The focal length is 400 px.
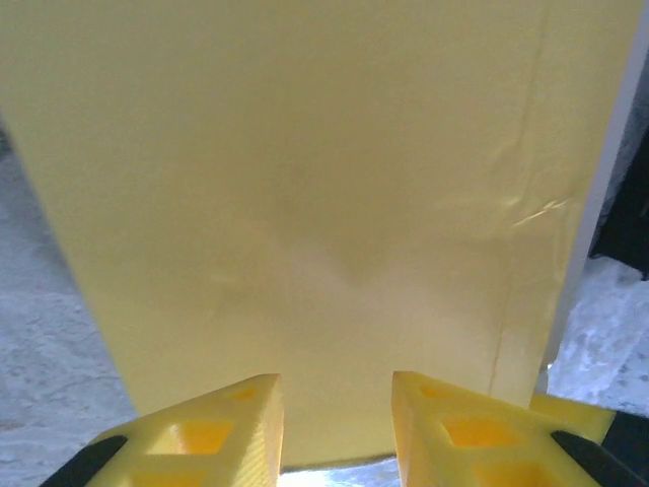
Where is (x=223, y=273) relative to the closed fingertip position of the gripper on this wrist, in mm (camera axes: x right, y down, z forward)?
(-38, -25, 46)

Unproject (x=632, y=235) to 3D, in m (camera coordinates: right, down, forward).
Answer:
(0.234, -0.006, 0.305)

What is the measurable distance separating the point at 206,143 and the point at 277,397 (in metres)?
0.077

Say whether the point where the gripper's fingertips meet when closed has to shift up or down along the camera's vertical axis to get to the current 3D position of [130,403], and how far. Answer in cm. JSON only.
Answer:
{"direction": "down", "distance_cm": 2.8}

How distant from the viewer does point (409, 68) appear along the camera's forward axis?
126 millimetres

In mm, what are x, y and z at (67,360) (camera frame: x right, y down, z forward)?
(-91, 40, 137)

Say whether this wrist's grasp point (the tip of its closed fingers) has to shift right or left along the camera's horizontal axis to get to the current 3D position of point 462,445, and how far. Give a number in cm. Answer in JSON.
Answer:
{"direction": "right", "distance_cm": 2.3}

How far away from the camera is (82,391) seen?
144 millimetres

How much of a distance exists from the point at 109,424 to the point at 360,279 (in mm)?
115

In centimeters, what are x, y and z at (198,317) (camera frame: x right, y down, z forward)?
(-4.7, 2.6, 14.4)

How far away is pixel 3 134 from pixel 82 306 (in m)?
0.058

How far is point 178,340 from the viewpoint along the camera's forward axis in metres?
0.147

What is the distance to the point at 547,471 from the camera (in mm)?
54

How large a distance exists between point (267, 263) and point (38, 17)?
0.298ft

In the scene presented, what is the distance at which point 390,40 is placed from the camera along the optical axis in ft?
0.393

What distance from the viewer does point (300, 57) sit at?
4.52 inches

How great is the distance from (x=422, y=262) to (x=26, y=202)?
0.441 feet

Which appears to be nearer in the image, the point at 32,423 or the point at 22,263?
the point at 22,263

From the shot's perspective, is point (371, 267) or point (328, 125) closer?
point (328, 125)

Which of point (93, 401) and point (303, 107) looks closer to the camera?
point (303, 107)

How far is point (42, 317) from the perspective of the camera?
12.6cm

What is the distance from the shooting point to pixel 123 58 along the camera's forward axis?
0.347 ft

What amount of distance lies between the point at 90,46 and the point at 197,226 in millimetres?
57

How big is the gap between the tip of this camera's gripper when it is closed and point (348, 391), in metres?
0.094

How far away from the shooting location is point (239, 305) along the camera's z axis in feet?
0.478
